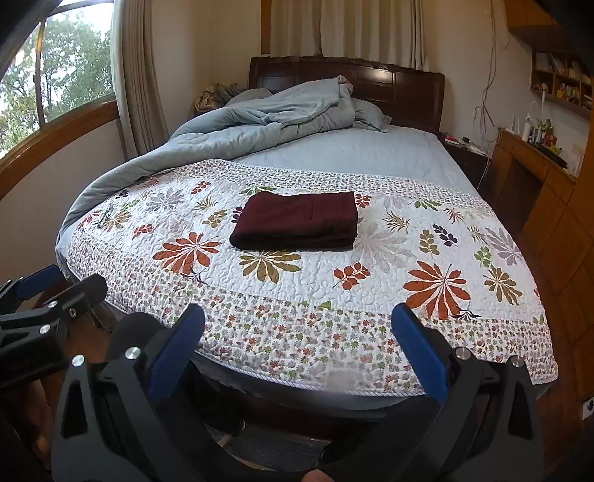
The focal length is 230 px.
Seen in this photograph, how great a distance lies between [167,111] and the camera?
58.15 inches

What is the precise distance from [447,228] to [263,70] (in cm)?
212.7

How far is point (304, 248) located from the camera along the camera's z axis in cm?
54.0

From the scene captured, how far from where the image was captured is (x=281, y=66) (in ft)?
5.385

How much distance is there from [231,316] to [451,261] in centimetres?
53.6

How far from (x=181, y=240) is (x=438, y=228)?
73.4 cm

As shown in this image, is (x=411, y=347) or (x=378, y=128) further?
(x=378, y=128)

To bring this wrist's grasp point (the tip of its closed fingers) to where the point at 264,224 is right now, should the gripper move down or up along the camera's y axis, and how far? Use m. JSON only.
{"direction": "up", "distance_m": 0.084}

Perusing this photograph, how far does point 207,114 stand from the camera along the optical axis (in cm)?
117.7

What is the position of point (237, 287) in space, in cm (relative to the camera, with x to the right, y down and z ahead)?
(-12.9, 9.0, 45.8)

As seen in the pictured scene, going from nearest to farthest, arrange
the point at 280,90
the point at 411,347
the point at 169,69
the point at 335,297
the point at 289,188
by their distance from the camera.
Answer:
the point at 411,347
the point at 335,297
the point at 289,188
the point at 169,69
the point at 280,90

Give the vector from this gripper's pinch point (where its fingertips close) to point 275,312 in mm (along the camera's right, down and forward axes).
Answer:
(-46, 93, 286)

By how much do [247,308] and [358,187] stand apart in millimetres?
595

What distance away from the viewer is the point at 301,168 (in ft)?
3.112

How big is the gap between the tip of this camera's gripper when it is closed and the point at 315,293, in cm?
32.3

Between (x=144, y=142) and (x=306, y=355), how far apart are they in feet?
5.576

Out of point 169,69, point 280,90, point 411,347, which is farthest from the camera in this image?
point 280,90

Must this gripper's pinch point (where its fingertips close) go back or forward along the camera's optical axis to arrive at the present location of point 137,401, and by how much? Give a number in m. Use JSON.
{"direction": "back", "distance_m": 0.086}

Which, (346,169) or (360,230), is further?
(346,169)

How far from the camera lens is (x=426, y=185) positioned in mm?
798

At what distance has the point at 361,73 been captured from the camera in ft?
4.936

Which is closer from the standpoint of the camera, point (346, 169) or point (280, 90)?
point (346, 169)

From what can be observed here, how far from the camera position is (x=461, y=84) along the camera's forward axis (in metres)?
1.284

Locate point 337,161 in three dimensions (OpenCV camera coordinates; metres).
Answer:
(0.178, -0.384, 0.999)

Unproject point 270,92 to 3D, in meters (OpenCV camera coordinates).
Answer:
(-0.263, -1.405, 1.751)

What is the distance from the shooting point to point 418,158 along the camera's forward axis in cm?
106.8

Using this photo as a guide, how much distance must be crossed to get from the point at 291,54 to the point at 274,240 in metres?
2.006
